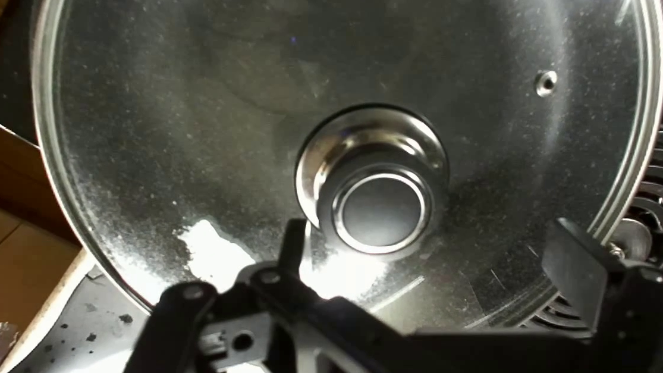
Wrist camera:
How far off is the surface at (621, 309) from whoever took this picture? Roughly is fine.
Depth: 4 in.

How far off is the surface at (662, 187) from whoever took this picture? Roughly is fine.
Depth: 11 in.

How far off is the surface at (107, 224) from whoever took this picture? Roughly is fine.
Depth: 8 in.

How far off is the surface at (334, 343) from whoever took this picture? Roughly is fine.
Depth: 3 in.

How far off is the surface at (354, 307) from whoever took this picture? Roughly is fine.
Depth: 4 in.

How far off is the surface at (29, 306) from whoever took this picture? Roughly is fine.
Depth: 41 in.

